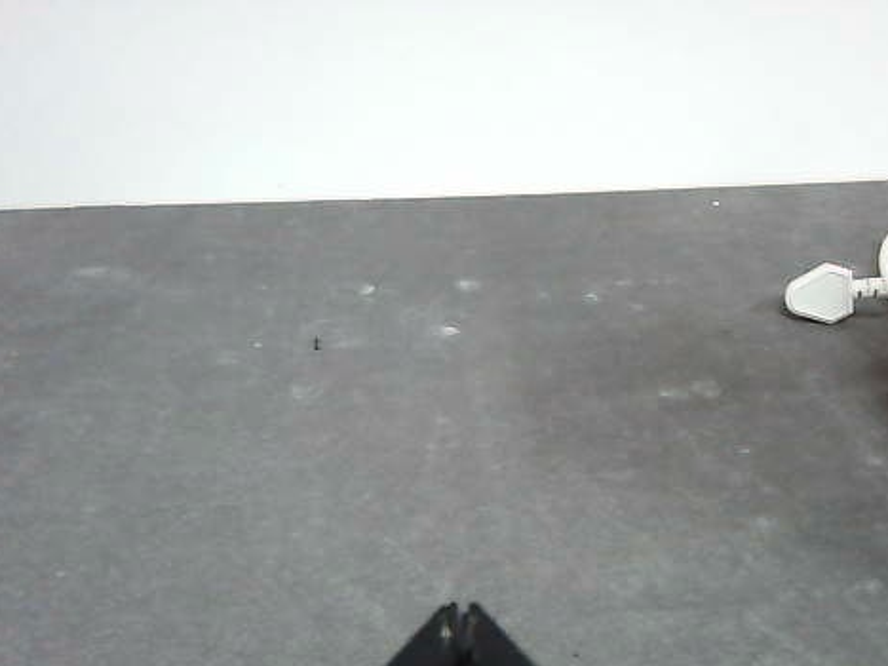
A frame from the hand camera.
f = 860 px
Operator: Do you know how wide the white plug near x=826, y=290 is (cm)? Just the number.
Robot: 3.7
